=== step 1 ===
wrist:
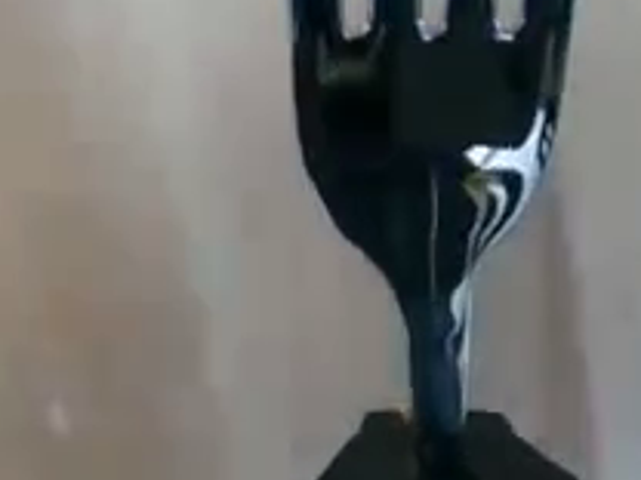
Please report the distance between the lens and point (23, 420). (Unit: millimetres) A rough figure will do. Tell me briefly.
Point (23, 420) sits 123 millimeters from the camera.
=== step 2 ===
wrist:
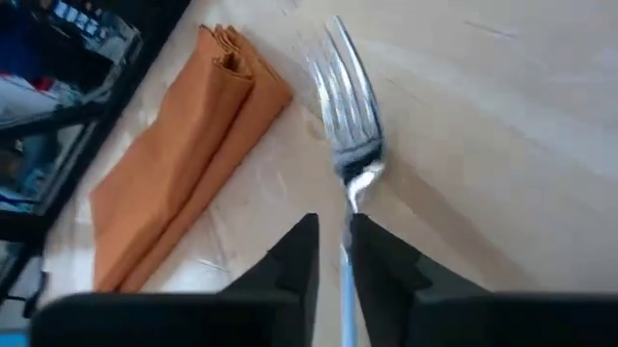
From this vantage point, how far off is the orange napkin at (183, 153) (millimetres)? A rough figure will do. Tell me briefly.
The estimated depth of the orange napkin at (183, 153) from the camera is 208 millimeters.
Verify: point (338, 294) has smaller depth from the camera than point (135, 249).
Yes.
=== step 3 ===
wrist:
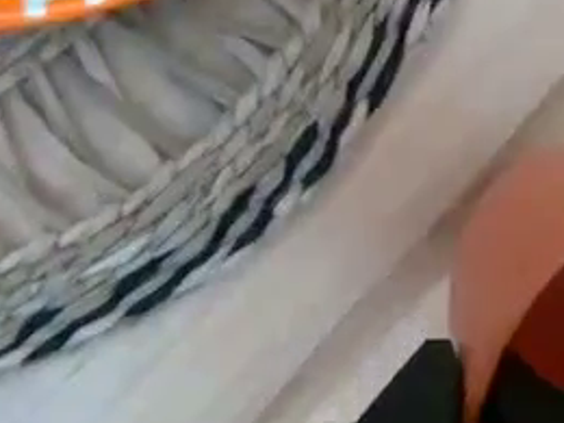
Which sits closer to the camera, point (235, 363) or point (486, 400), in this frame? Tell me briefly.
Between point (235, 363) and point (486, 400), the lens is nearest to point (486, 400).
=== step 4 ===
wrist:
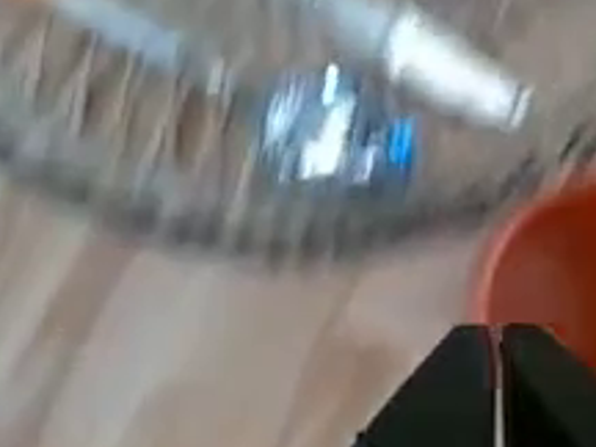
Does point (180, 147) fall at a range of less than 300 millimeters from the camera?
No.
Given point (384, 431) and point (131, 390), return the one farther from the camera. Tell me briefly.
In this photo, of point (384, 431) and point (131, 390), the more distant one is point (131, 390).
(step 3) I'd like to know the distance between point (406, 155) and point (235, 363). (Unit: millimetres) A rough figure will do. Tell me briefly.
The straight-line distance between point (406, 155) and point (235, 363) is 81 millimeters.
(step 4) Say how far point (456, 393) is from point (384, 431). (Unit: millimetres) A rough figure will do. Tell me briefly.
The vector from point (456, 393) to point (384, 431) has a length of 11 millimeters.
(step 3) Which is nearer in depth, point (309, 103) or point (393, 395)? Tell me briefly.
Of point (309, 103) and point (393, 395), the lower depth value goes to point (393, 395).
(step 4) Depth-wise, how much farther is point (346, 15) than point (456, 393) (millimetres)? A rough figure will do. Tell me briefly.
Behind point (456, 393), at a greater camera distance, sits point (346, 15), by 268 millimeters.
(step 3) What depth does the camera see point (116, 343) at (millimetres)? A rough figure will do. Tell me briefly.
The distance from the camera to point (116, 343) is 211 millimeters.
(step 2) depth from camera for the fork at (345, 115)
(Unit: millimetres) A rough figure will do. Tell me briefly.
The fork at (345, 115) has a depth from the camera of 159 millimeters.
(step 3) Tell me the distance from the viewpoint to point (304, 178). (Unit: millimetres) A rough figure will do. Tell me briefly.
Along the camera's viewing axis, point (304, 178) is 205 millimeters out.
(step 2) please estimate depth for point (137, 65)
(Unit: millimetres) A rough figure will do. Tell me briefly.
Looking through the camera, point (137, 65) is about 398 millimeters away.
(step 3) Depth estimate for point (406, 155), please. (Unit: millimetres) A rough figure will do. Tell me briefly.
Measured from the camera, point (406, 155) is 208 millimeters away.
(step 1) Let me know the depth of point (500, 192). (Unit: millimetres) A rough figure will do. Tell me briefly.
Point (500, 192) appears at a camera distance of 103 millimeters.
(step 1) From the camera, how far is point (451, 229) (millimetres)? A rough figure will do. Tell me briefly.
From the lens, point (451, 229) is about 102 millimeters away.
